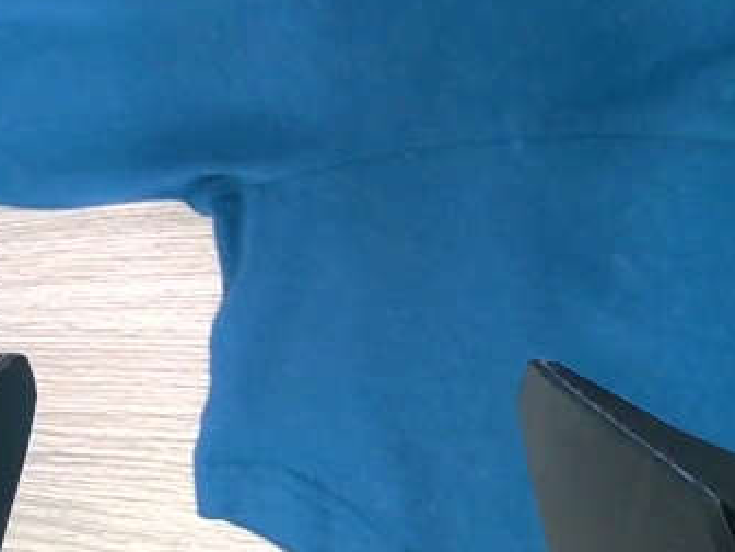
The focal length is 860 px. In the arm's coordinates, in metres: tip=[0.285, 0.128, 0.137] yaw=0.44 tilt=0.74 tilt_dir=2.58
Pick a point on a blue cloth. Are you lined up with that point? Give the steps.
Blue cloth: pixel (572, 53)
Where the gripper would land if it went straight down: (460, 233)
Gap right in the picture ≈ 0.028 m
Gap up in the picture ≈ 0.053 m
Picture right, in the arm's axes = (cos(yaw), sin(yaw)) = (cos(0.44), sin(0.44)) = (0.905, 0.426)
Picture up, in the arm's axes = (-sin(yaw), cos(yaw)) = (-0.426, 0.905)
Move = gap right × picture right + gap up × picture up = 0.028 × (0.905, 0.426) + 0.053 × (-0.426, 0.905) = (0.003, 0.060) m
Goal = tip + move = (0.285, 0.128) + (0.003, 0.060) = (0.288, 0.188) m
Length of the move = √(0.003² + 0.060²) = 0.060 m
Lined up (within 0.02 m)? 0.060 ≥ 0.02, so no
